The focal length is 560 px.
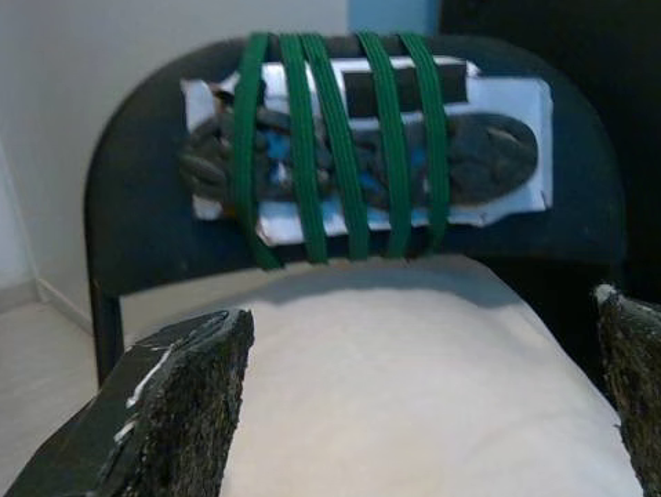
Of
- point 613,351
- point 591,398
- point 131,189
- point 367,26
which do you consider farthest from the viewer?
point 367,26

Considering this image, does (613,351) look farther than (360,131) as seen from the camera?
No

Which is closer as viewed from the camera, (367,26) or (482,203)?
(482,203)

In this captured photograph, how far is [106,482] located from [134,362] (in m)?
0.020

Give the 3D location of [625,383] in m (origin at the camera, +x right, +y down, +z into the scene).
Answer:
(0.050, 0.023, 0.089)

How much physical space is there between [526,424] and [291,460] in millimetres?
128

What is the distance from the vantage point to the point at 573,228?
0.440m

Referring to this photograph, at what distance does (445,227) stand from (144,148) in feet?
0.743

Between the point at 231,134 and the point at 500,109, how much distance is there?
0.641 feet

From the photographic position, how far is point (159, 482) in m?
0.068

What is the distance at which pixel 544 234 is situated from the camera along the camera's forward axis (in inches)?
17.35

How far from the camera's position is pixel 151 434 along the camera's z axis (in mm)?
66

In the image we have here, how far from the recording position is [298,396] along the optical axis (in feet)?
1.102

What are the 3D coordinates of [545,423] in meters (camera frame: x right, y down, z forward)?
(0.118, 0.095, 0.294)

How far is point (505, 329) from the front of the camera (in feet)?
1.354

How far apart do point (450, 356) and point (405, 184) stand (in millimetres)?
127

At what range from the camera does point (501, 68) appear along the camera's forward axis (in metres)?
0.426

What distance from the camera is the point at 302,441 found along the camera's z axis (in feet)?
0.996

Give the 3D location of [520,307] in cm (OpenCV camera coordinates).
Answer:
(16.0, 4.9, 45.6)

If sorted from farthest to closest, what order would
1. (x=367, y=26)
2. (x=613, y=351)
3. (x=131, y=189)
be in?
1. (x=367, y=26)
2. (x=131, y=189)
3. (x=613, y=351)

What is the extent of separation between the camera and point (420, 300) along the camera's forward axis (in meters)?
0.431

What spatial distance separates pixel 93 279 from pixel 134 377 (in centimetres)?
37.7

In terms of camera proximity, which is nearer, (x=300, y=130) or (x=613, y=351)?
(x=613, y=351)
